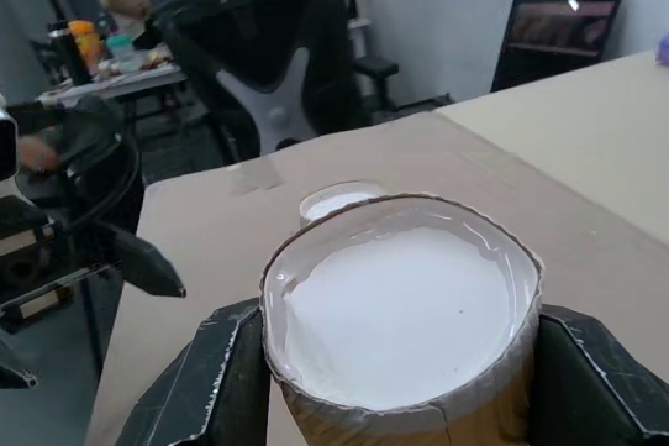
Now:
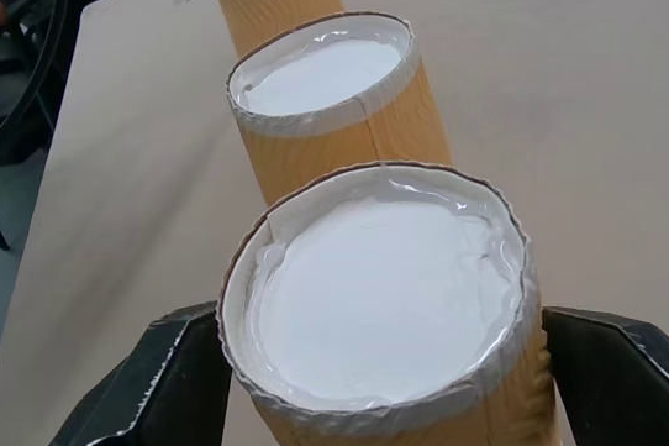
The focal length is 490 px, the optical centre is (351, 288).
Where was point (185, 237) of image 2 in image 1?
hidden
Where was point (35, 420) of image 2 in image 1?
out of view
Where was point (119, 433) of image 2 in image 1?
on the gripper
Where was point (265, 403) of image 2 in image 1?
on the gripper
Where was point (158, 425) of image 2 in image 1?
on the gripper
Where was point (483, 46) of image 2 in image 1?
hidden
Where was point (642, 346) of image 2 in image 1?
on the gripper
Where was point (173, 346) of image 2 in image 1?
on the gripper
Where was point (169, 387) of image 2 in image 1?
on the gripper
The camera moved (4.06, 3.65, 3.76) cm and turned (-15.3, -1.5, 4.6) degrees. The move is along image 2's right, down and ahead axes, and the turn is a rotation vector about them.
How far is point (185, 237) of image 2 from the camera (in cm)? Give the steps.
Same point in image 1: hidden, so can't triangulate
Depth by eye ~ 23.3 cm
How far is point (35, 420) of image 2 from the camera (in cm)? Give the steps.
Same point in image 1: out of view, so can't triangulate
Depth by eye ~ 18.4 cm
